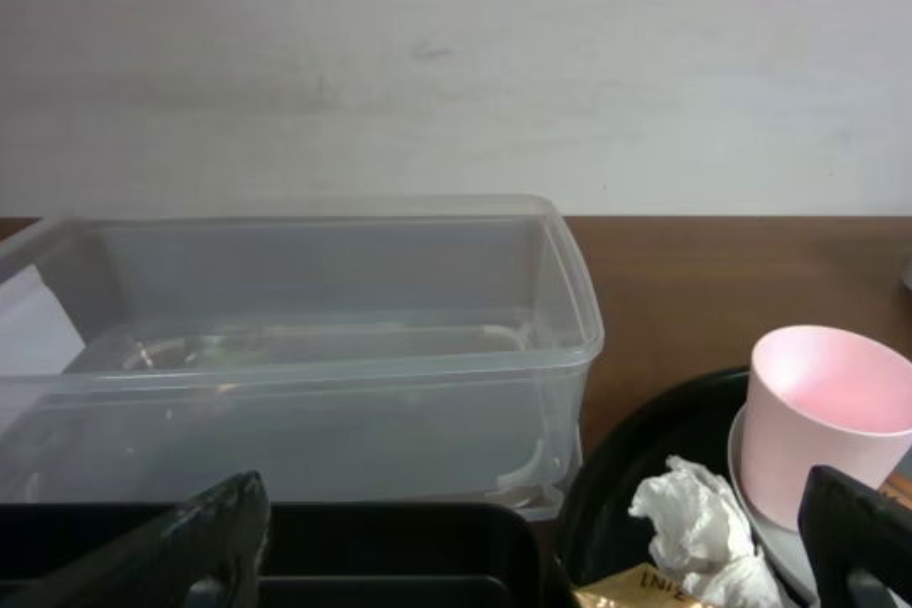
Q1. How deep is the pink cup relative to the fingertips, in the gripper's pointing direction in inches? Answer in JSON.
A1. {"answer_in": 6.3}

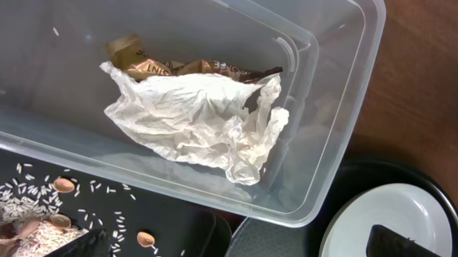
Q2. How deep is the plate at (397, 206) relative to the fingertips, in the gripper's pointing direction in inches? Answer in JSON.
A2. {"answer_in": 7.8}

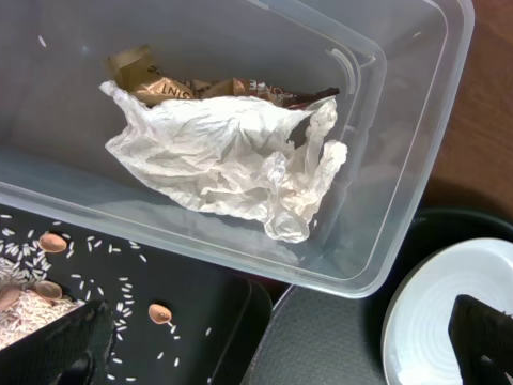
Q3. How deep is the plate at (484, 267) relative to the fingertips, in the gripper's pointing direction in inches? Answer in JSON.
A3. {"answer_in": 7.8}

